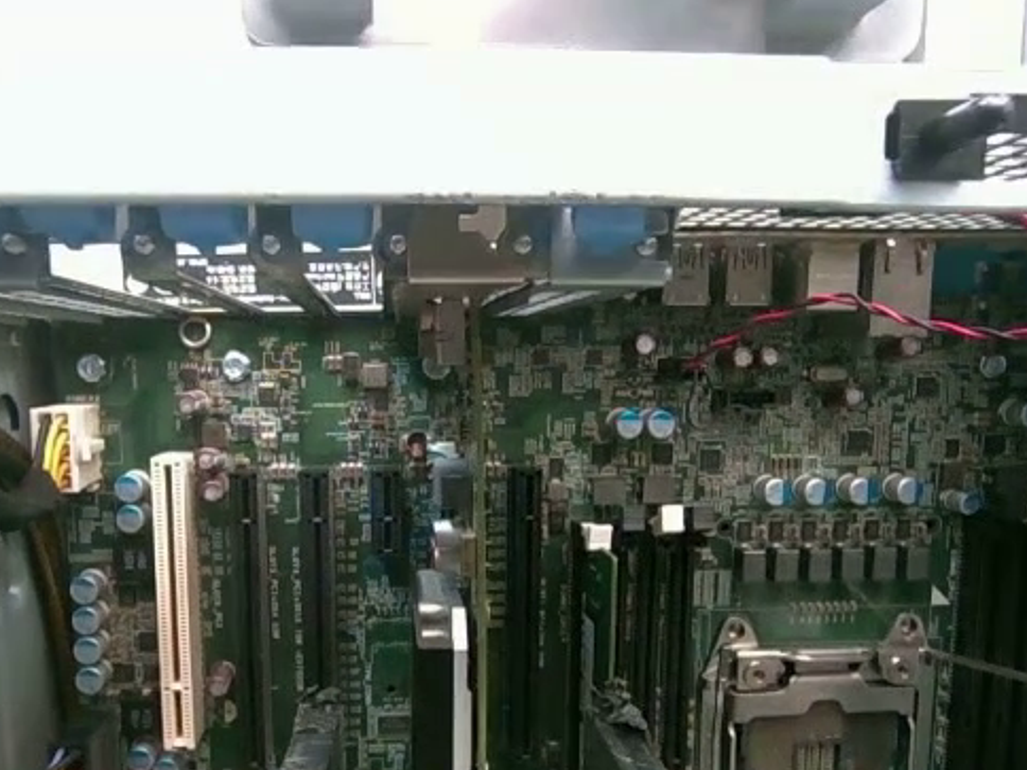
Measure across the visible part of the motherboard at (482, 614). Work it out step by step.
Real span ~ 27.4 cm
Edge pixels: (79, 668), (963, 550)
Span in pixels = sqrt((963 - 79)**2 + (668 - 550)**2) = 892 px
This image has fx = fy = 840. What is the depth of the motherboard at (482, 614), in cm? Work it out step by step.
Distance from the camera = focal length * real span / span in pixels = 840 * 27.4 / 892 = 25.8 cm
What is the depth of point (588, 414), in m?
0.250
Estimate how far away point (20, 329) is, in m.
0.232
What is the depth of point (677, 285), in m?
0.231
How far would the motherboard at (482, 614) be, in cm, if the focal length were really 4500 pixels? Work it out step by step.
Distance from the camera = focal length * real span / span in pixels = 4500 * 27.4 / 892 = 138.2 cm
